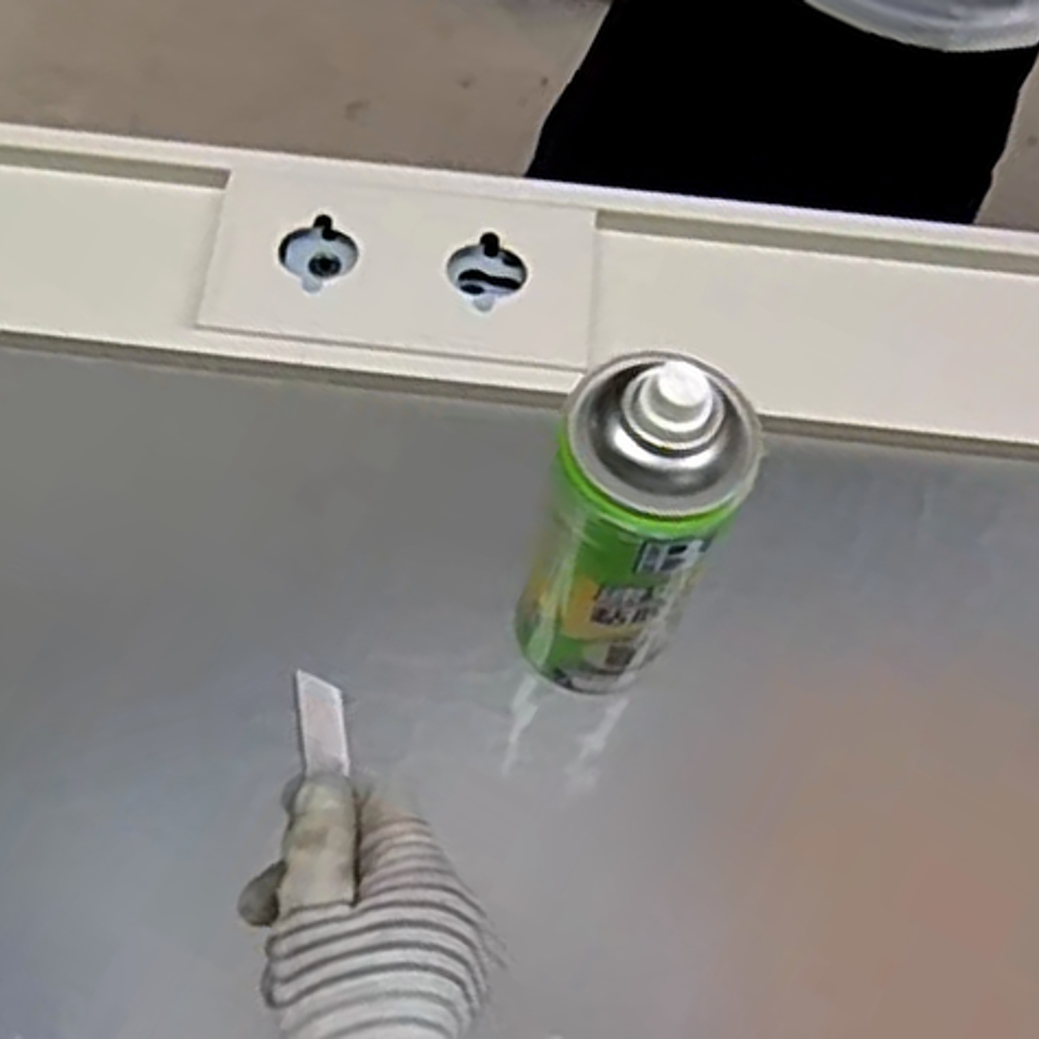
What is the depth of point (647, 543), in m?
0.471
